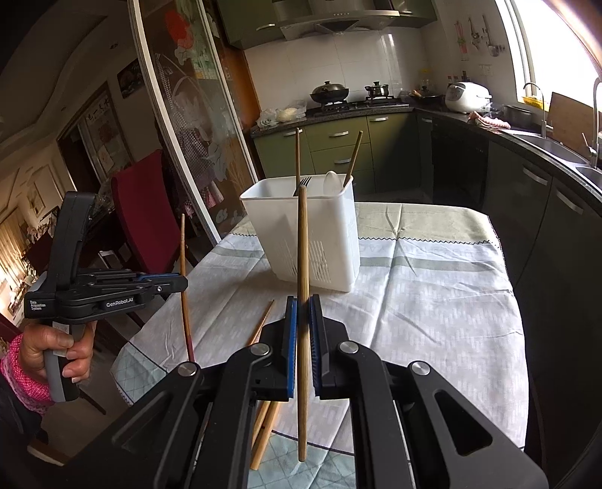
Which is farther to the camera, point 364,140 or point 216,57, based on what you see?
point 364,140

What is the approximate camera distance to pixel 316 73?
1689mm

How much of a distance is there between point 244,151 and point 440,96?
64.06 inches

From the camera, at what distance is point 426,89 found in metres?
1.381

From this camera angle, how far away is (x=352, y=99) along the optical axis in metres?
1.804

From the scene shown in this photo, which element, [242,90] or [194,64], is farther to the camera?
[242,90]

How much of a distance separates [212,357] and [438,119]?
155.4cm

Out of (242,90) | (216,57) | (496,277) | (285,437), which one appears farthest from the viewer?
(242,90)

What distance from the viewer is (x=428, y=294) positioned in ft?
0.941

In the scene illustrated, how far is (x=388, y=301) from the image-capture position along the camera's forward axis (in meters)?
0.298

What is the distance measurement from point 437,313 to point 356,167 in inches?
65.46

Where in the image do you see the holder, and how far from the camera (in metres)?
[278,233], 0.311 metres

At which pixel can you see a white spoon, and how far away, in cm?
(331, 182), 28.1 cm

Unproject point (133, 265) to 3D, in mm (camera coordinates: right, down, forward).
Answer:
(-980, 103, 1122)

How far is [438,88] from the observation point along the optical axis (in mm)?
1413

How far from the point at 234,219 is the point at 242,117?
882 millimetres

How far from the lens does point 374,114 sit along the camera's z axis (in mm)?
1439

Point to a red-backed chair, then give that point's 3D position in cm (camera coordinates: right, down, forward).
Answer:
[143,210], at (-75.2, -18.3, 92.8)

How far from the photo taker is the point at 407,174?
1707 mm

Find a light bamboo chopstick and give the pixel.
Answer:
(301, 245)

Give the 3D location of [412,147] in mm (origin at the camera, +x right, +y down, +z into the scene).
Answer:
(891, -794, 1549)
